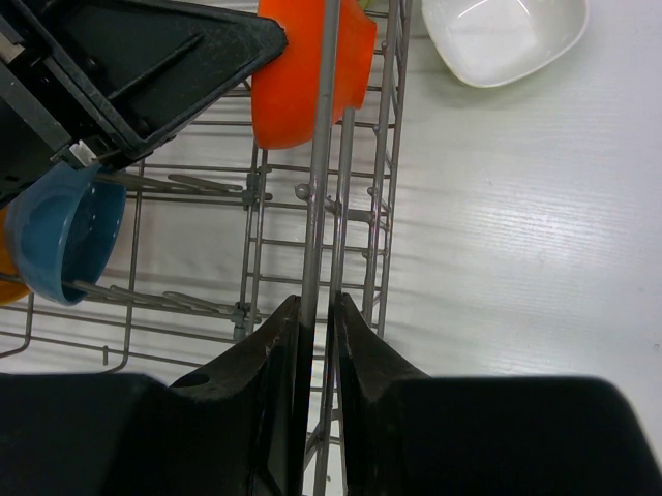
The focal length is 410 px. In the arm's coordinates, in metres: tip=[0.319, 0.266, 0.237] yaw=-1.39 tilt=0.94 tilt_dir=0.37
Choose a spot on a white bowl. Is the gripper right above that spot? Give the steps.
White bowl: pixel (504, 36)
Going straight down, the gripper lands at: (387, 282)
Error right in the picture ~ 0.098 m
Error up in the picture ~ 0.195 m
Picture right, in the arm's axes = (cos(yaw), sin(yaw)) = (cos(-1.39), sin(-1.39)) = (0.180, -0.984)
Picture up, in the arm's axes = (-sin(yaw), cos(yaw)) = (0.984, 0.180)
Move = error right * picture right + error up * picture up = 0.098 * (0.180, -0.984) + 0.195 * (0.984, 0.180) = (0.210, -0.061) m
New position = tip + move = (0.319, 0.266) + (0.210, -0.061) = (0.529, 0.205) m
Length of the move = sqrt(0.210**2 + (-0.061)**2) = 0.219 m
Lined up (within 0.02 m)? 0.219 >= 0.02, so no
